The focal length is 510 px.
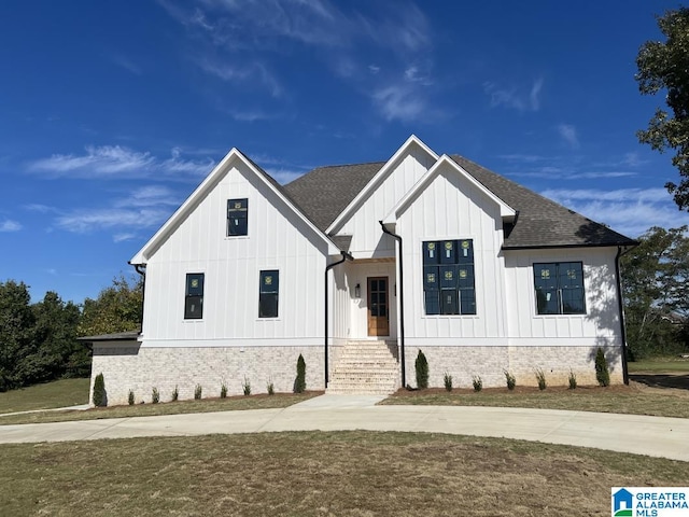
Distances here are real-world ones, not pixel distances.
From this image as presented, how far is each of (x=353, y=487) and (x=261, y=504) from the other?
1138 mm

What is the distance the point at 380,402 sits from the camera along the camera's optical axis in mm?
13422

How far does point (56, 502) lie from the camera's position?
6.17 meters

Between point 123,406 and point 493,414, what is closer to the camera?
point 493,414

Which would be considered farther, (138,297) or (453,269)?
(138,297)

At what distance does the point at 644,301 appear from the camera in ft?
134

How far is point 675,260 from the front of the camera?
134 feet

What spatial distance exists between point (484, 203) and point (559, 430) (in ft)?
29.2

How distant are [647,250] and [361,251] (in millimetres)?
32596

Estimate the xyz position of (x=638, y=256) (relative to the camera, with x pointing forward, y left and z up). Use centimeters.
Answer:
(4159, -2418, 13)

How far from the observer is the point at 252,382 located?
17.4 meters

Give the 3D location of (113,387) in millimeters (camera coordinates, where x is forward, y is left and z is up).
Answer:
(18547, 8455, -4710)

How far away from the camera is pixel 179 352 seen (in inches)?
716

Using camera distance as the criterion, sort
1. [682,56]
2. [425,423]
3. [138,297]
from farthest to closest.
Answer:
[138,297], [682,56], [425,423]

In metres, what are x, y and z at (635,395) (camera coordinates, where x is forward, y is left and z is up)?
(13.41, -7.71, -3.63)

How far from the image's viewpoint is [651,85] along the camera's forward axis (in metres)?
16.2

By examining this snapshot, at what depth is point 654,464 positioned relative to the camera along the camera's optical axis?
6.86 metres

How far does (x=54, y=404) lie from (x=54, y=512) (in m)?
18.9

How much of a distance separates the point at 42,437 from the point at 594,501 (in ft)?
35.0

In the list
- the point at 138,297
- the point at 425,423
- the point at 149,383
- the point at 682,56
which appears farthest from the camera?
the point at 138,297

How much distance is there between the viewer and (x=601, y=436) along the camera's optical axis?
865cm

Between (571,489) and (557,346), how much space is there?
10626mm

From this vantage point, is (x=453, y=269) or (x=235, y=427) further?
(x=453, y=269)
